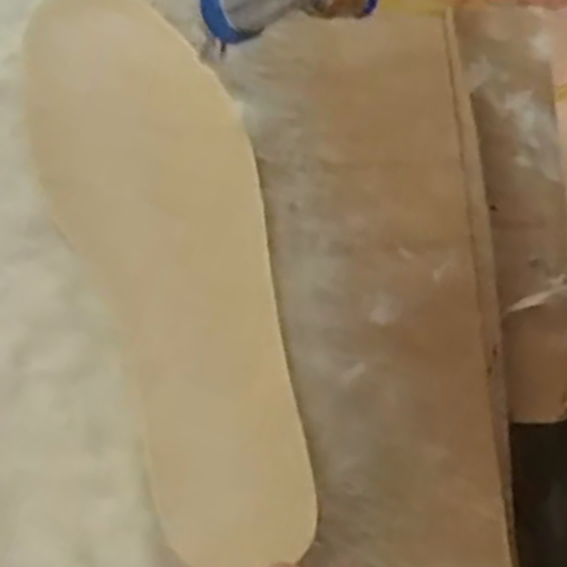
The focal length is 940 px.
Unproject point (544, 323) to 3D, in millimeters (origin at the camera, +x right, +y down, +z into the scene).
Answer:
(125, 19, 470)

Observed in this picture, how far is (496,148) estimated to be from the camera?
481mm

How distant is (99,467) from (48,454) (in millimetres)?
23

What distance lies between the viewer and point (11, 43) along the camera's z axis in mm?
427

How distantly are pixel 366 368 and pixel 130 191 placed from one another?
0.427 feet

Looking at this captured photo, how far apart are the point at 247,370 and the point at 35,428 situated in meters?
0.095

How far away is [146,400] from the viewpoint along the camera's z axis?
15.62 inches

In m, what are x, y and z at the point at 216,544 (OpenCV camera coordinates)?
(-0.027, 0.105, 0.376)

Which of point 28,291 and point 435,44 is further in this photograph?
point 435,44

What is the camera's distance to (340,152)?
437mm

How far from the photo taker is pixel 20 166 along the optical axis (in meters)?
0.414

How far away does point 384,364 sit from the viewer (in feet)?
1.370

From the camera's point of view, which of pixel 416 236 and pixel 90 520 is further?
pixel 416 236

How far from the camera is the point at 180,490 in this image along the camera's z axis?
38.5 centimetres

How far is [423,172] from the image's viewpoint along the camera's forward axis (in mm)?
440

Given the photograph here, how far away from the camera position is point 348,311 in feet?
1.384

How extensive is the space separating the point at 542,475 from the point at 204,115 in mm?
268

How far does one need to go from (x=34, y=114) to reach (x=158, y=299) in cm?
9.9

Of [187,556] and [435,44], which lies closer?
[187,556]

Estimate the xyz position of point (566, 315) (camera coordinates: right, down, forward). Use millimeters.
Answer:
(135, 15, 471)

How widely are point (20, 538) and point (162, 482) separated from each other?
0.066 metres
